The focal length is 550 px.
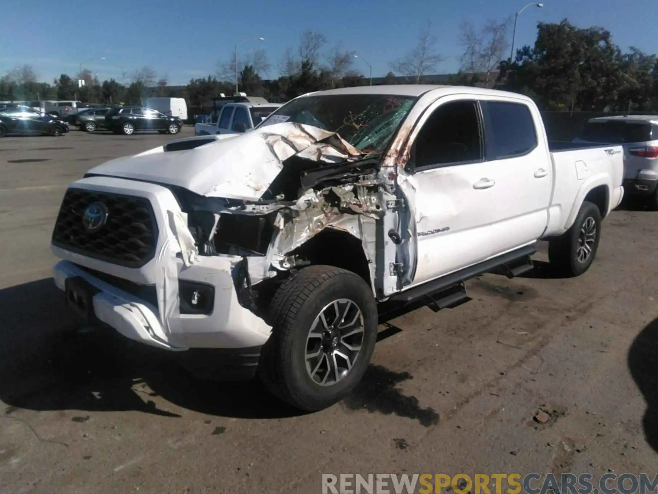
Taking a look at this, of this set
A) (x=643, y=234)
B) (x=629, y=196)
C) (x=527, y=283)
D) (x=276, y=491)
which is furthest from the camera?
(x=629, y=196)

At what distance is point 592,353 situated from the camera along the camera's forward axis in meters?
4.46

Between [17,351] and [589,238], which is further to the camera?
[589,238]

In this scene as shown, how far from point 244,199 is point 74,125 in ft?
125

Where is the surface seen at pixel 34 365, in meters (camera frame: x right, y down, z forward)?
(-2.14, 0.86, 4.02)

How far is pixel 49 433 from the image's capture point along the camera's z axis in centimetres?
324

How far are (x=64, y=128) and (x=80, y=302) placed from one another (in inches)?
1214

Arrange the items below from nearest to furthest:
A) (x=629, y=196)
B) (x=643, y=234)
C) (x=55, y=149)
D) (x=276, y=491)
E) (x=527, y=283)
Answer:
(x=276, y=491)
(x=527, y=283)
(x=643, y=234)
(x=629, y=196)
(x=55, y=149)

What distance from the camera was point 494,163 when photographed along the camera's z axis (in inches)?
185

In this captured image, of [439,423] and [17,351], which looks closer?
[439,423]

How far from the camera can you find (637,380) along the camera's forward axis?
13.2 feet

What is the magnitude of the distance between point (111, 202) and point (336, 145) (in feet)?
4.94

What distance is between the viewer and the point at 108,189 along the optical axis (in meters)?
3.46

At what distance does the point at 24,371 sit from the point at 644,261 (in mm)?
7169

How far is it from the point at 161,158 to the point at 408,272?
6.13 feet

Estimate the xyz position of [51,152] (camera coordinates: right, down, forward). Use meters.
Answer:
(-10.30, -3.51, 20.70)

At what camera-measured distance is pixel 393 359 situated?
430cm

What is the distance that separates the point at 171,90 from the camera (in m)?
77.1

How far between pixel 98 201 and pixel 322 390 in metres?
1.84

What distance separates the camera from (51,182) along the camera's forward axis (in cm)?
1264

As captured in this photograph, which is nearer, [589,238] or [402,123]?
[402,123]

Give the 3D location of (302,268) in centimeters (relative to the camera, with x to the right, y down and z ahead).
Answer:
(-16, 13, 338)

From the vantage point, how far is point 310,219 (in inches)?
129
